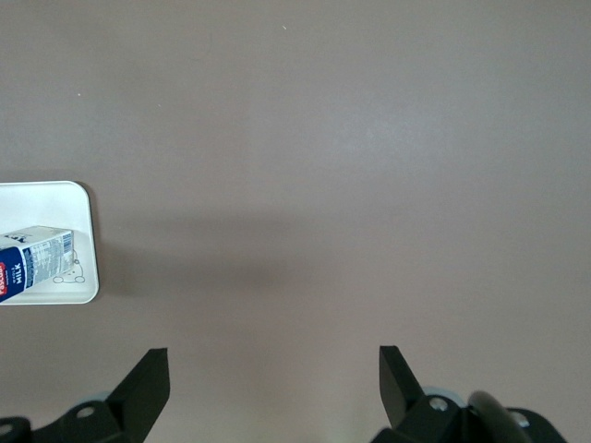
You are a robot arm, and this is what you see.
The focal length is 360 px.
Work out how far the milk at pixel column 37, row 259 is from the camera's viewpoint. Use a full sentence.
Seen from the camera, the milk at pixel column 37, row 259 lies at a depth of 545 mm.
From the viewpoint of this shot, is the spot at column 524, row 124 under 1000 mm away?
Yes.
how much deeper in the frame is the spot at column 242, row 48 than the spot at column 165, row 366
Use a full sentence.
From the camera, the spot at column 242, row 48 is more distant than the spot at column 165, row 366 by 420 mm.
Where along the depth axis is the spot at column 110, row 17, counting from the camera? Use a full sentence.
The spot at column 110, row 17 has a depth from the camera of 573 mm.
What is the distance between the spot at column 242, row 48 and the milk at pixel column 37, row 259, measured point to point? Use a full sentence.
From the spot at column 242, row 48 to the milk at pixel column 37, row 259 it is 460 mm.
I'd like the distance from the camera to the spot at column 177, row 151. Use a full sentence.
From the viewpoint of this photo, the spot at column 177, row 151 is 600 mm away.
